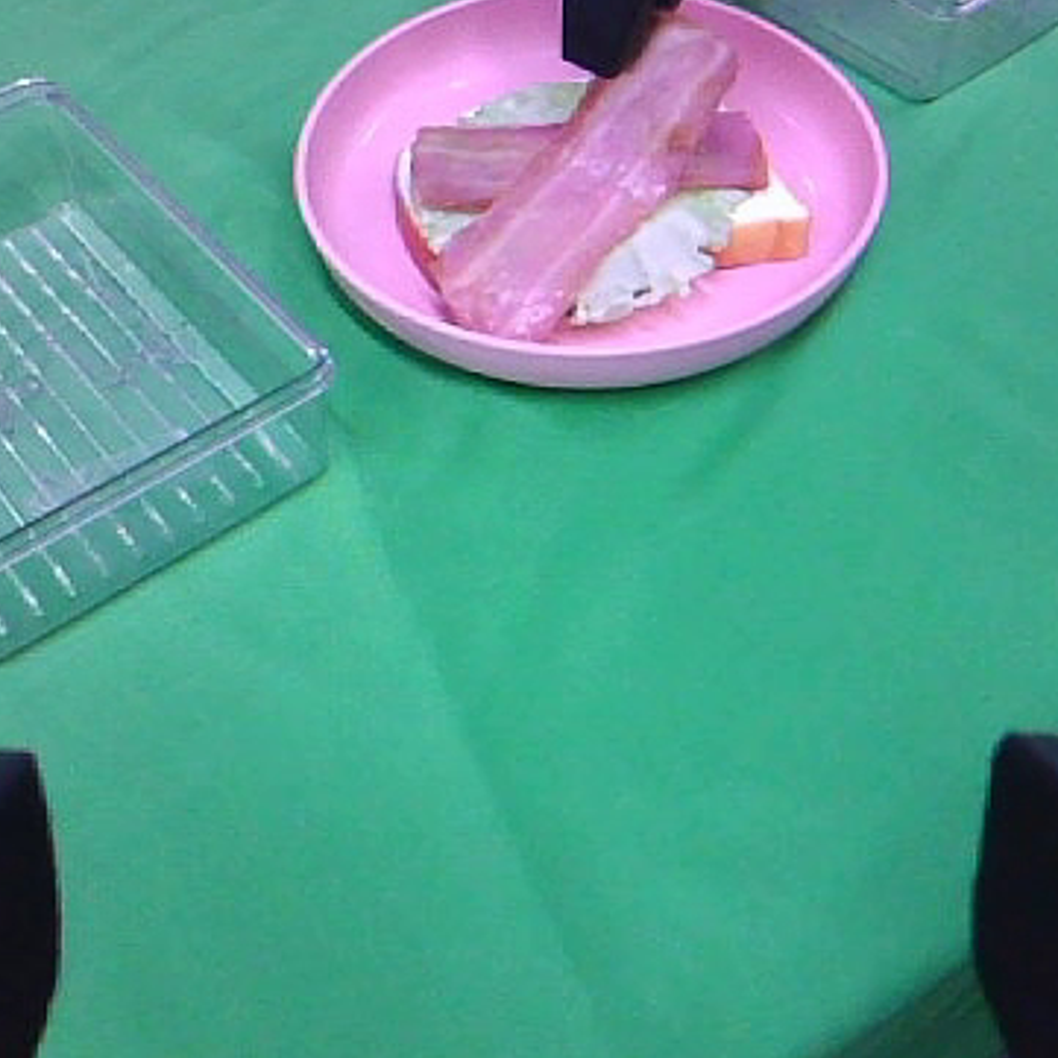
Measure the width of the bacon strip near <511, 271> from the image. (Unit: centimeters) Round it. Approx. 4cm
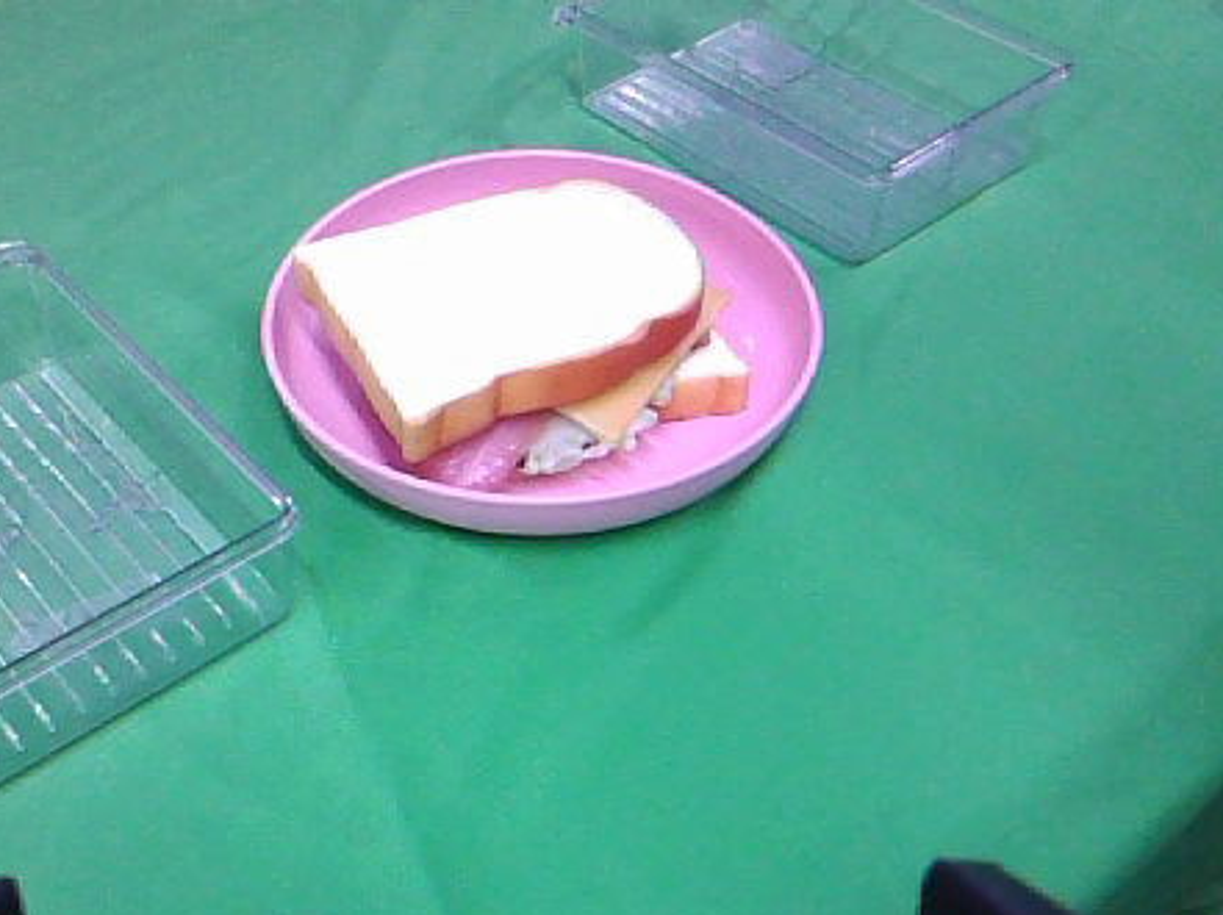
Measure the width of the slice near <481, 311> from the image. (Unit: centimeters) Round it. Approx. 14cm
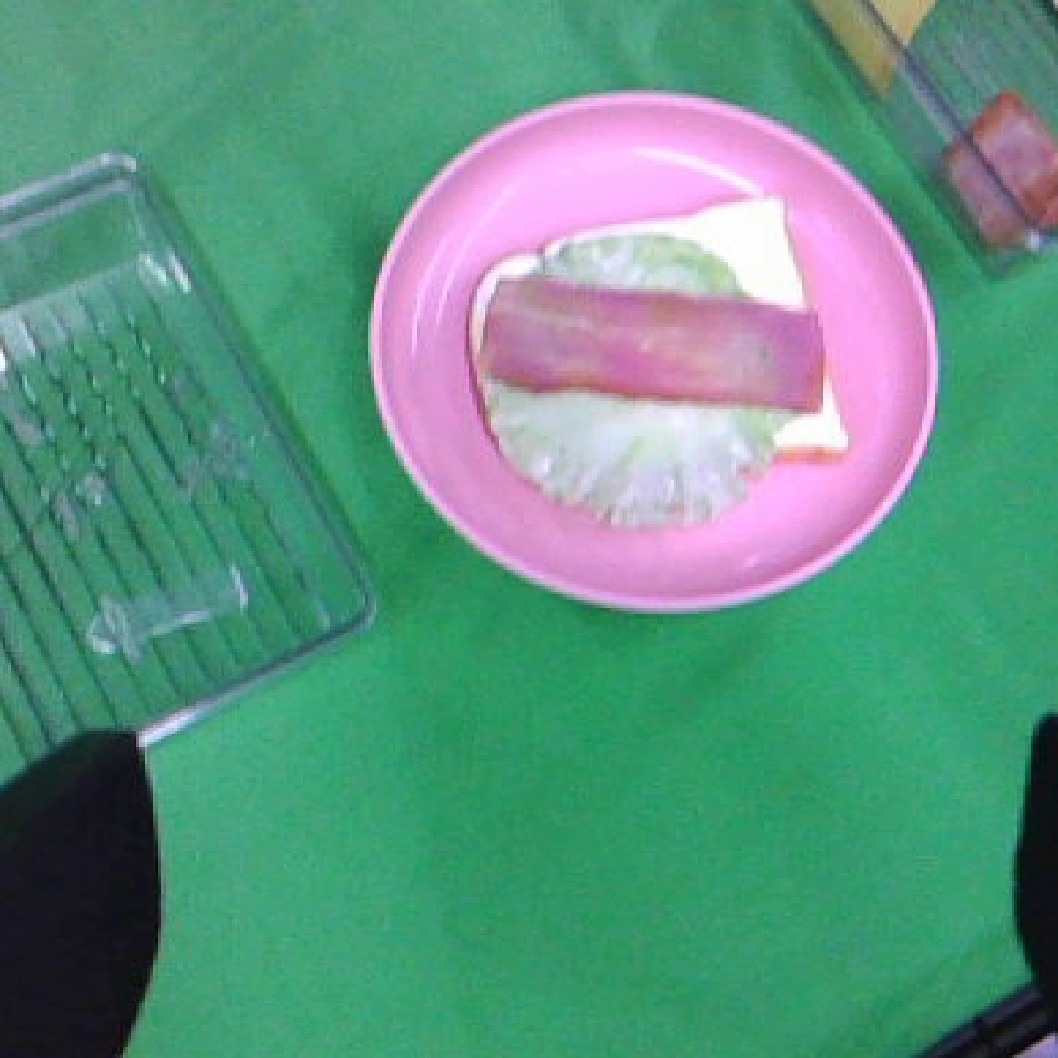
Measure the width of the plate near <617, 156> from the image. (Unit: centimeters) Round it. Approx. 21cm
